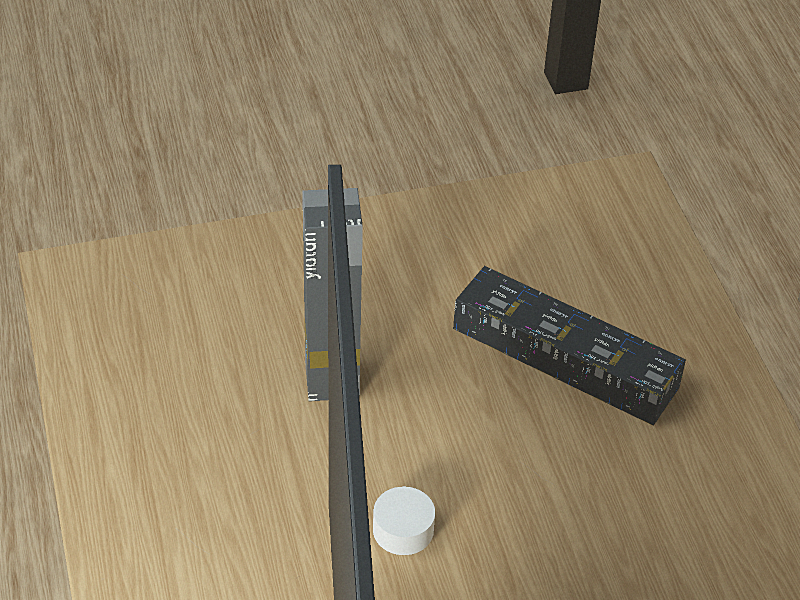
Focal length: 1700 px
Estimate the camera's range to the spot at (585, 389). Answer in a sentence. The spot at (585, 389) sits about 1.4 meters away.
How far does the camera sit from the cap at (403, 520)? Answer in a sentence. The camera is 1.3 meters from the cap at (403, 520).
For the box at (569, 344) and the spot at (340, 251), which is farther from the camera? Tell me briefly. The box at (569, 344).
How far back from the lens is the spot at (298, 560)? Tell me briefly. 1.3 meters or so.
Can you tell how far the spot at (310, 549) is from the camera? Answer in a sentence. The spot at (310, 549) sits about 1.3 meters away.
